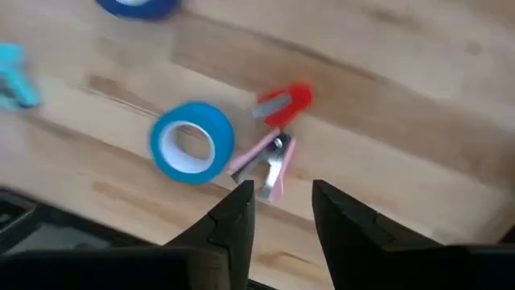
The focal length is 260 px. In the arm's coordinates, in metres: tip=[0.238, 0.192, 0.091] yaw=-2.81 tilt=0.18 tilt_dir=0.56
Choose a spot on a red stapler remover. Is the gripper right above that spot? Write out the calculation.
Red stapler remover: at (283, 102)
Where the gripper would land: (299, 120)
Gap right in the picture ~ -0.012 m
Gap up in the picture ~ 0.015 m
Picture right, in the arm's axes = (cos(yaw), sin(yaw)) = (cos(-2.81), sin(-2.81)) = (-0.946, -0.326)
Picture up, in the arm's axes = (-sin(yaw), cos(yaw)) = (0.326, -0.946)
Move = gap right * picture right + gap up * picture up = -0.012 * (-0.946, -0.326) + 0.015 * (0.326, -0.946) = (0.016, -0.010) m
New position = tip + move = (0.238, 0.192) + (0.016, -0.010) = (0.254, 0.182) m
Length of the move = sqrt(0.016**2 + (-0.010)**2) = 0.019 m
Lined up (within 0.02 m)? 0.019 < 0.02, so yes
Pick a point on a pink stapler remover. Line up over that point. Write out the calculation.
Pink stapler remover: at (269, 164)
Where the gripper would land: (299, 120)
Gap right in the picture ~ -0.021 m
Gap up in the picture ~ -0.037 m
Picture right, in the arm's axes = (cos(yaw), sin(yaw)) = (cos(-2.81), sin(-2.81)) = (-0.946, -0.326)
Picture up, in the arm's axes = (-sin(yaw), cos(yaw)) = (0.326, -0.946)
Move = gap right * picture right + gap up * picture up = -0.021 * (-0.946, -0.326) + (-0.037) * (0.326, -0.946) = (0.008, 0.042) m
New position = tip + move = (0.238, 0.192) + (0.008, 0.042) = (0.246, 0.234) m
Length of the move = sqrt(0.008**2 + 0.042**2) = 0.043 m
Lined up before the move (within 0.02 m)? 0.043 >= 0.02, so no
